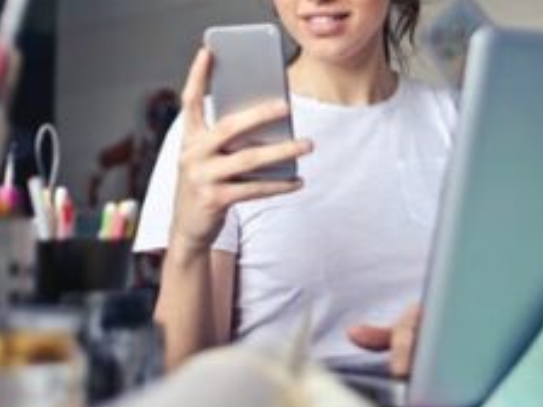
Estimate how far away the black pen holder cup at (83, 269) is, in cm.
68.2
